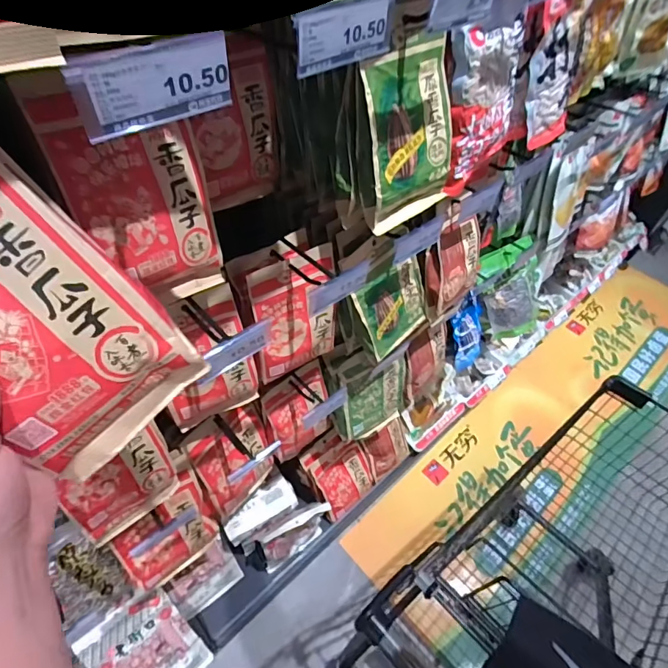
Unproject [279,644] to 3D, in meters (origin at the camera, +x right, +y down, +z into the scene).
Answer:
(-0.149, 0.846, 1.211)

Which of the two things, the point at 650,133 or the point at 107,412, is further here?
the point at 650,133

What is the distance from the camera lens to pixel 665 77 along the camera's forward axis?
4.407ft

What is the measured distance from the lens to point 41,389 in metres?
0.282

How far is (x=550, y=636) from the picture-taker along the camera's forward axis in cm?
28.3

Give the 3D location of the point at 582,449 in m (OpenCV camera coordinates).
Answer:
(0.613, 0.285, 1.095)

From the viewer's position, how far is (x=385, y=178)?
21.24 inches

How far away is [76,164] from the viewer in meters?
0.371

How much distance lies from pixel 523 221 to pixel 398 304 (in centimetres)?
59.5

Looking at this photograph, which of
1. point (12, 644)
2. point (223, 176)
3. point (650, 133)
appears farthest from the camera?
point (650, 133)

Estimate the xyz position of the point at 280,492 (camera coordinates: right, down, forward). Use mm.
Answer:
(-133, 395, 1108)

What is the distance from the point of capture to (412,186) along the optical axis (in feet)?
1.847

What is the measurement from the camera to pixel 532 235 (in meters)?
1.173

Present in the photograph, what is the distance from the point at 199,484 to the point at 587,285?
176.7 centimetres

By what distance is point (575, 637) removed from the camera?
0.280 metres

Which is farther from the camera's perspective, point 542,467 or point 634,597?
point 542,467

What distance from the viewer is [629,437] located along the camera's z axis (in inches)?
38.96

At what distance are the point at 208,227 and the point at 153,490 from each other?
363mm

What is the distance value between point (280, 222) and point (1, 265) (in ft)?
1.827

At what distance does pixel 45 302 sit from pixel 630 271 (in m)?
2.492

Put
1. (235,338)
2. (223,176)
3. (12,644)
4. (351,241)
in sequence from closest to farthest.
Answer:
(12,644)
(235,338)
(223,176)
(351,241)

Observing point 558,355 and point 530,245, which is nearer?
point 530,245

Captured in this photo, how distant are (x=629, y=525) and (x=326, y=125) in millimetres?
1077
